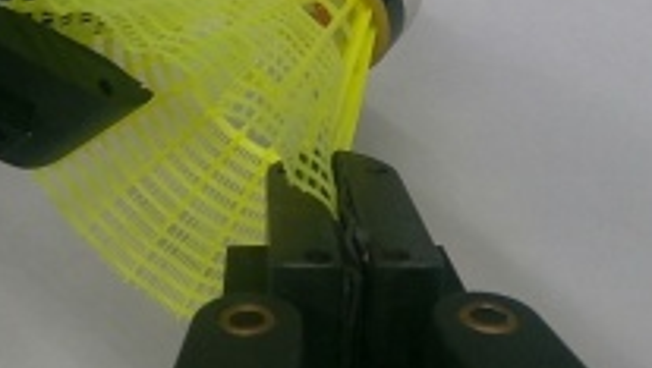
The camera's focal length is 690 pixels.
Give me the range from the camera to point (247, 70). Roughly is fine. 0.09 m
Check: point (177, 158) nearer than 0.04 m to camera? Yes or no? no
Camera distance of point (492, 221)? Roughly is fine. 0.16 m
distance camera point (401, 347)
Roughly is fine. 0.08 m
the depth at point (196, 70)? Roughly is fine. 0.09 m
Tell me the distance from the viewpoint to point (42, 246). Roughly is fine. 0.16 m
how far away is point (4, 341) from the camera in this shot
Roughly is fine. 0.15 m
